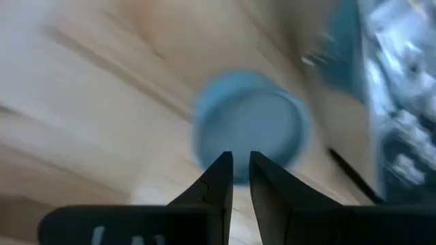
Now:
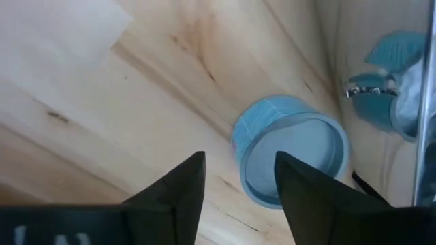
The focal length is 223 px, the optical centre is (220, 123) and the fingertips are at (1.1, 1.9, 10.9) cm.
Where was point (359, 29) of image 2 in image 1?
out of view
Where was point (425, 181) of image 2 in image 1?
[384, 149]
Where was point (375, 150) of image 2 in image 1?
[349, 121]
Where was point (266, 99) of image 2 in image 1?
[220, 76]
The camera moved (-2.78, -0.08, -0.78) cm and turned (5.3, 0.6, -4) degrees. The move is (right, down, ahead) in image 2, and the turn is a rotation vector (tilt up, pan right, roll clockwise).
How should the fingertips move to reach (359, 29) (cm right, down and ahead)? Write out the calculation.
In image 1: out of view, so can't triangulate
Depth by eye ≈ 9.6 cm
Right of the camera = (x - centre x) * depth / focal length = (359 - 220) * 9.6 / 223 = 6.0 cm
Down from the camera = (y - centre y) * depth / focal length = (29 - 123) * 9.6 / 223 = -4.0 cm
Offset = (right, down, depth) - fingertips = (6.0, -4.0, 9.6) - (1.1, 1.9, 10.9) = (4.9, -5.9, -1.3) cm
Between the fingers? no
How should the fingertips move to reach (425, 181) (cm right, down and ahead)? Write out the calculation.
In image 1: (384, 149)
Lens distortion: small
Without the rotation = (384, 149) rotated by (-5.3, -0.6, 4) degrees = (380, 181)
Shift in x = 380 - 425 = -45 px
Pixels from centre = 380 - 220 = 160 px
Depth = (focal length * move right - pixels from centre * move ahead) / shift = (223 * (-2.78) - 160 * (-0.78)) / (-45) = (-619.94 - (-124.8)) / (-45) = -495.14 / (-45) = 11.0 cm
Right of the camera = (x - centre x) * depth / focal length = (425 - 220) * 11.0 / 223 = 10.1 cm
Down from the camera = (y - centre y) * depth / focal length = (181 - 123) * 11.0 / 223 = 2.9 cm
Offset = (right, down, depth) - fingertips = (10.1, 2.9, 11.0) - (1.1, 1.9, 10.9) = (9.0, 1.0, 0.1) cm
Between the fingers? no
